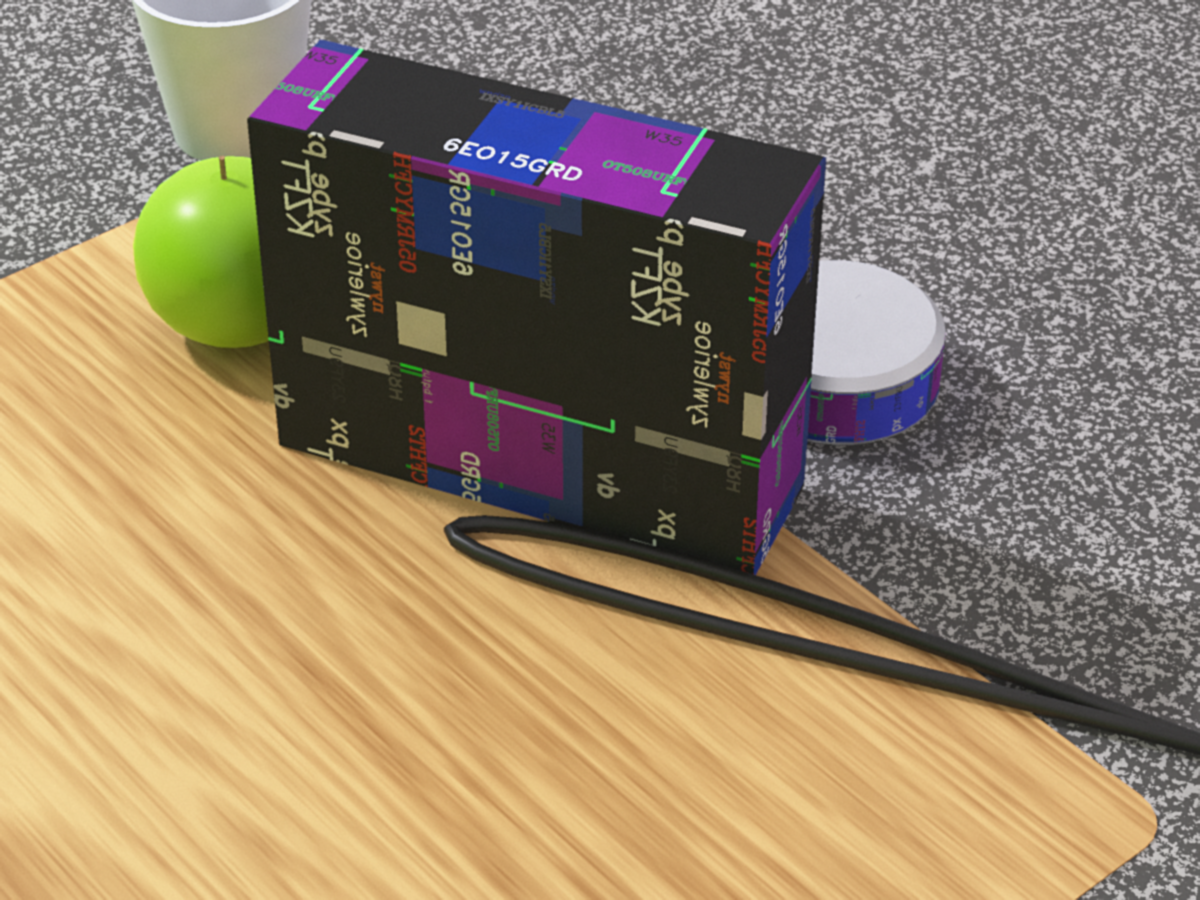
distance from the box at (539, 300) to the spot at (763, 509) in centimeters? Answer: approx 11.6cm
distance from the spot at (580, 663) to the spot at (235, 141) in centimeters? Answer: approx 35.4cm
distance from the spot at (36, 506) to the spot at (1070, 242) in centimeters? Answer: approx 46.0cm
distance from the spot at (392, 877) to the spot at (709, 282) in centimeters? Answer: approx 23.1cm
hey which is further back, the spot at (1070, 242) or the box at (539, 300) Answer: That would be the spot at (1070, 242).
